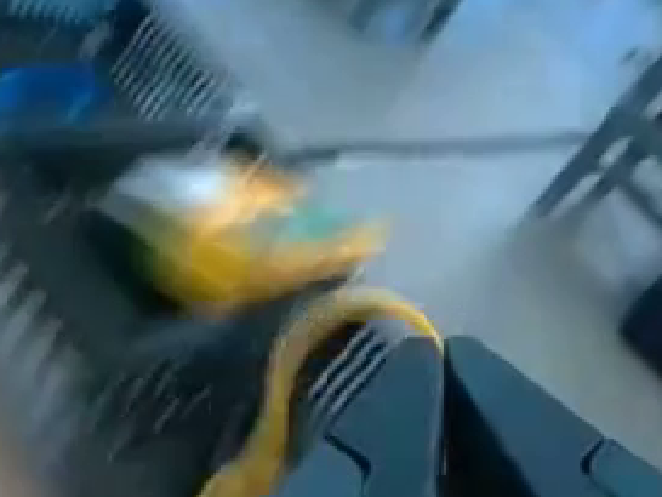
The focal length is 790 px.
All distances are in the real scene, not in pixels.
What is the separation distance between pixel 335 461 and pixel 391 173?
268.7 centimetres

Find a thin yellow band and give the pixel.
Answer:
[280, 384]

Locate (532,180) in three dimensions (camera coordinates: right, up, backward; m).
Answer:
(0.852, 0.286, -3.285)

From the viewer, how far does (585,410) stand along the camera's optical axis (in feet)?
7.62

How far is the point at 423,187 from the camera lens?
276.2 cm

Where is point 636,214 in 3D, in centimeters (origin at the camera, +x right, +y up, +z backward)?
(141.8, 15.7, -357.0)

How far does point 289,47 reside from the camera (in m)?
2.94

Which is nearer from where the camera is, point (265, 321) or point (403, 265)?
point (265, 321)

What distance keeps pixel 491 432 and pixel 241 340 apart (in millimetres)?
262

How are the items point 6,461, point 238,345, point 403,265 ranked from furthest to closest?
point 403,265 → point 6,461 → point 238,345

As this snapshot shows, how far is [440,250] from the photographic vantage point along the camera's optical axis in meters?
2.53

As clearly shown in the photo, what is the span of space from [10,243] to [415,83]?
3.04 m

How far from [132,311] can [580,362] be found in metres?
2.33

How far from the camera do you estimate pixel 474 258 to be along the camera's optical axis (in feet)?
8.54

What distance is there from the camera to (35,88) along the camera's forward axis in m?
0.41

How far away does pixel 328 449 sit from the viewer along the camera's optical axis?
0.07 metres

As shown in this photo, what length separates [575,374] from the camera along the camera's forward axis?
243.5 cm

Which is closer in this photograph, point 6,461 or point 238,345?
point 238,345
